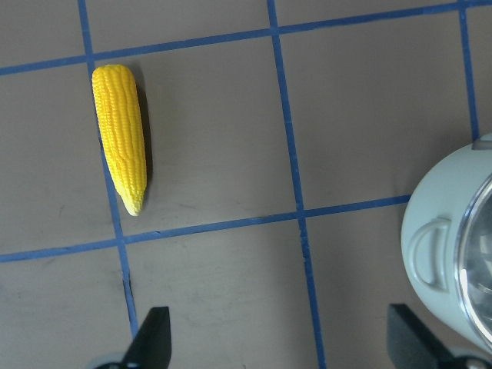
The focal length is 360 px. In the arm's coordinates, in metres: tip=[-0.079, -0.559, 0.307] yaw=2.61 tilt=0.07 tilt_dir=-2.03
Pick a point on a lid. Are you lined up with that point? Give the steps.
Lid: at (479, 260)
Going straight down, the gripper lands at: (259, 220)
Gap right in the picture ~ 0.221 m
Gap up in the picture ~ -0.028 m
Picture right, in the arm's axes = (cos(yaw), sin(yaw)) = (cos(2.61), sin(2.61)) = (-0.862, 0.507)
Picture up, in the arm's axes = (-sin(yaw), cos(yaw)) = (-0.507, -0.862)
Move = gap right * picture right + gap up * picture up = 0.221 * (-0.862, 0.507) + (-0.028) * (-0.507, -0.862) = (-0.176, 0.136) m
New position = tip + move = (-0.079, -0.559) + (-0.176, 0.136) = (-0.255, -0.423) m
Length of the move = sqrt((-0.176)**2 + 0.136**2) = 0.222 m
Lined up (within 0.02 m)? 0.222 >= 0.02, so no
